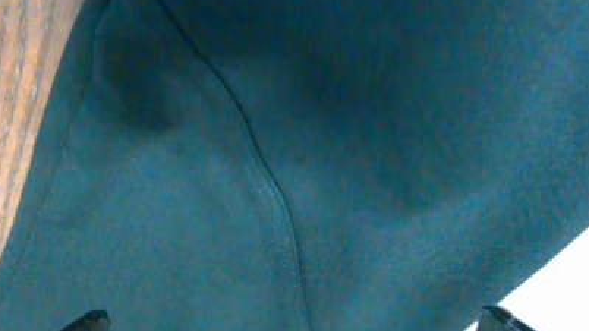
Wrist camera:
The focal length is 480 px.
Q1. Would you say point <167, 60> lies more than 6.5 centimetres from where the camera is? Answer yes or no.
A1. yes

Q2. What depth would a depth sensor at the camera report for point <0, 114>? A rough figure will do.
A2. Estimated at 15 centimetres.

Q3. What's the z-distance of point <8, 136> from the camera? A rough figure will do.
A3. It's 15 centimetres away.

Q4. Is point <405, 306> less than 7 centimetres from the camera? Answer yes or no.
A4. no

